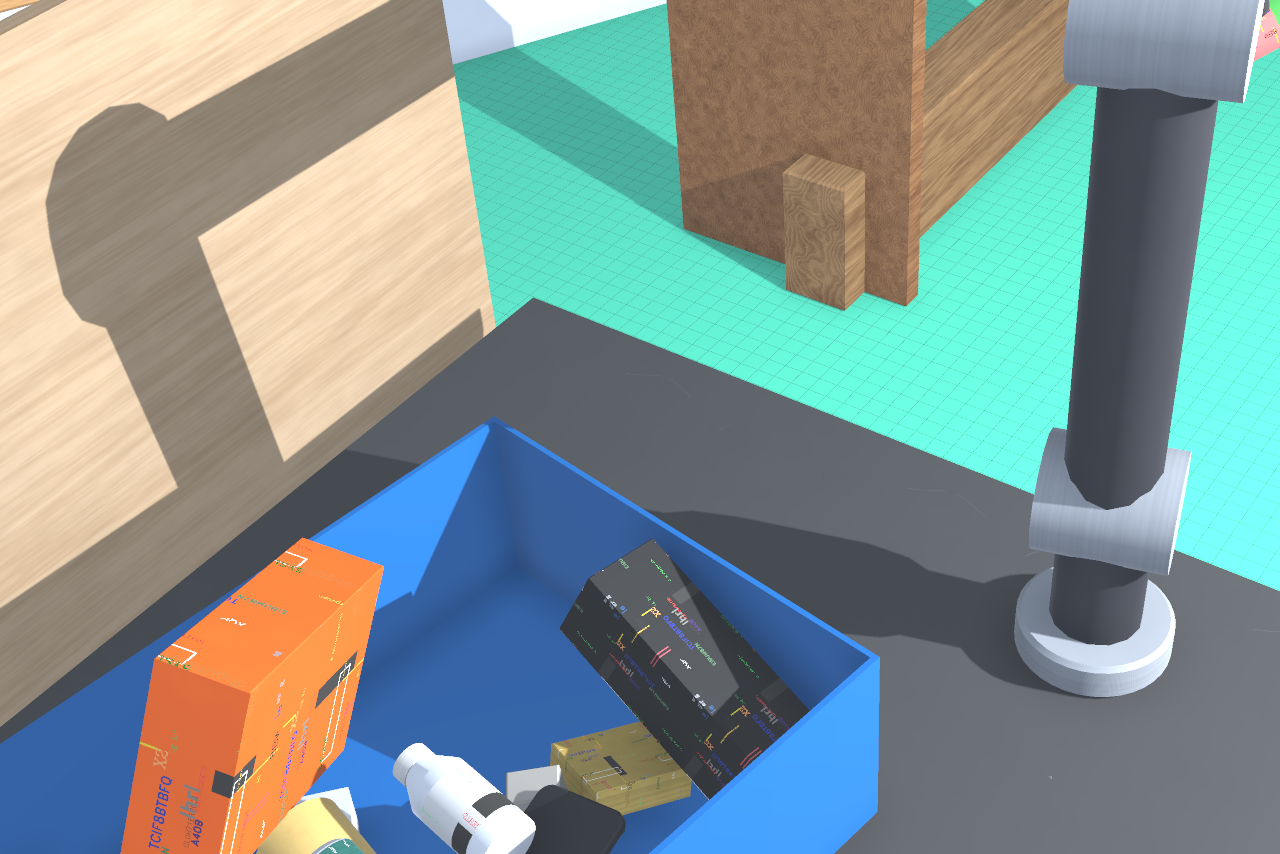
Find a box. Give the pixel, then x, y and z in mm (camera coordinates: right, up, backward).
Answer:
[680,666], at (29, -170, -1246)

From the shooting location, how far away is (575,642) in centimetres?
130.9

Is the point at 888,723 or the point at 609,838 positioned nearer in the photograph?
the point at 609,838

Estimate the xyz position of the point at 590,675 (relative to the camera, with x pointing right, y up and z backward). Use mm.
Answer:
(-40, -202, -1427)

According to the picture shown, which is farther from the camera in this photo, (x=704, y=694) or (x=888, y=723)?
(x=888, y=723)

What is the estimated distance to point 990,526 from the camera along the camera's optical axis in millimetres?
1527

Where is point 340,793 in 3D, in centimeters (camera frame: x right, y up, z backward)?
(-22.2, -27.2, -130.1)

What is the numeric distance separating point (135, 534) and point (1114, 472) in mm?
871

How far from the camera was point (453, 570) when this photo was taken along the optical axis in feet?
4.81

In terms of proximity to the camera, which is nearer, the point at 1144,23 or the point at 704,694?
the point at 1144,23

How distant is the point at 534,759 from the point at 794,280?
1.60 meters

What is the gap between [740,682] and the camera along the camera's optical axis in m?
1.26

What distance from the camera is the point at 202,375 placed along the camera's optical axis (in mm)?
1594

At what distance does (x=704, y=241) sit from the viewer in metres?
3.01

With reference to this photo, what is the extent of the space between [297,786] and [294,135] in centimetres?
63.2

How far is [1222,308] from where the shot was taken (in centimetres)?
275.2

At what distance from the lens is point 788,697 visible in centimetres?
126.2

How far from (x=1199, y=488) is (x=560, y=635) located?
4.266 ft
